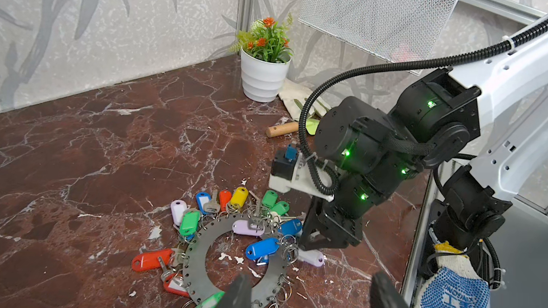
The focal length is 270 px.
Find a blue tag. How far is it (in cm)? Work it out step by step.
Location: (266, 247)
Edges: (246, 254), (278, 242)
Size in the image = √((278 − 246)² + (254 − 242)²) = 34 px
Physical size ≈ 4.9 cm
Distance = focal length × physical size / size in the image = 270 × 4.9 / 34 = 38.9 cm
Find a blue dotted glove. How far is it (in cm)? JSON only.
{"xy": [454, 295], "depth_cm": 41.5}
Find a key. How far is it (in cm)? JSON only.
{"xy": [210, 208], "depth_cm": 43.1}
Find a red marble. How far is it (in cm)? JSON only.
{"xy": [57, 179], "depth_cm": 40.1}
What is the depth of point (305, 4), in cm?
72.5
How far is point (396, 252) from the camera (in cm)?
46.7
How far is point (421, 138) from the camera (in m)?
0.29
